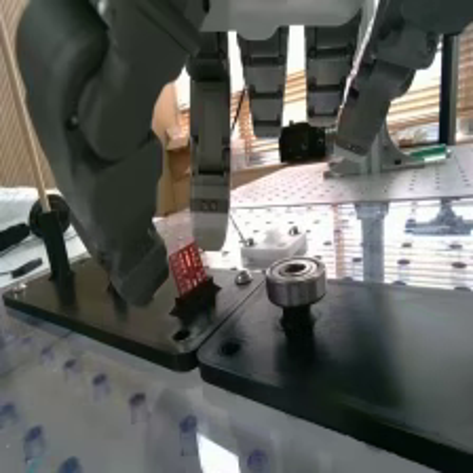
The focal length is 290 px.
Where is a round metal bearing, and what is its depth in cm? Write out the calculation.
Position in the image: (296, 284)
Opposite edges: (267, 282), (324, 282)
Size in the image = 324 − 267 = 57 px
Actual size ≈ 2.1 cm
Distance = focal length × actual size / size in the image = 290 × 2.1 / 57 = 10.7 cm
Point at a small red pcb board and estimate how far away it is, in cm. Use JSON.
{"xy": [188, 269], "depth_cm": 14.7}
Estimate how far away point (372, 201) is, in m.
0.29
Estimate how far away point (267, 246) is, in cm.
20.4
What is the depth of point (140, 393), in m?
0.11
